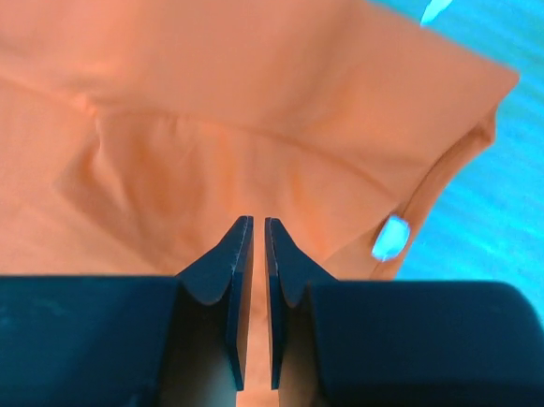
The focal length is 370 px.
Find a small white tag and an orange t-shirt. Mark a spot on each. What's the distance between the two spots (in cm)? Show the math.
Small white tag: at (394, 236), depth ≈ 22.4 cm
Orange t-shirt: at (153, 100), depth ≈ 21.5 cm
Difference across the image ≈ 16.6 cm
Depth difference = 22.4 - 21.5 = 0.9 cm
Straight-line distance = √(difference across the image² + depth difference²) = √(16.6² + 0.9²) = 16.6 cm
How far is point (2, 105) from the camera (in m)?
0.217
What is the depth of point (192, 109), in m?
0.216
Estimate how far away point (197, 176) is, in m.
0.224
